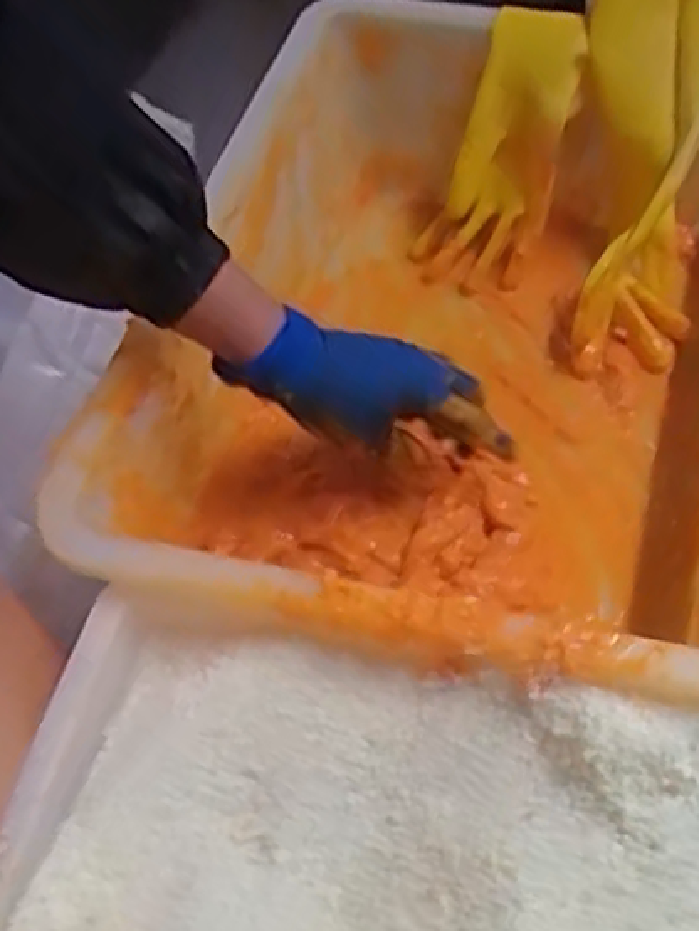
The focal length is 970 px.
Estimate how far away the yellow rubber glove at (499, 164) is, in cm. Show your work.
Edges: (563, 12), (466, 286)
True span ~ 21.9 cm
Apparent span = sqrt((563 - 466)**2 + (286 - 12)**2) = 291 px
Distance from the camera = focal length * true span / apparent span = 970 * 21.9 / 291 = 73.0 cm
